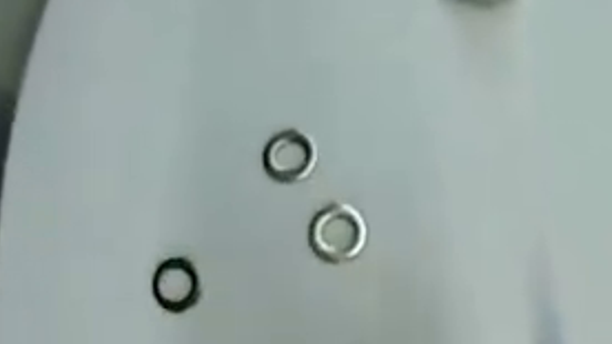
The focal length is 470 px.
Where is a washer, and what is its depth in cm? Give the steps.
Pixel: (338, 211)
Opposite edges: (331, 205), (344, 259)
Apparent size = √((344 - 331)² + (259 - 205)²) = 56 px
Real size ≈ 1.8 cm
Distance = focal length × real size / apparent size = 470 × 1.8 / 56 = 15.1 cm
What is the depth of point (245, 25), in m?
0.176
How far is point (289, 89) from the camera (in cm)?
16.7
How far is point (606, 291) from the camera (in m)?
0.145
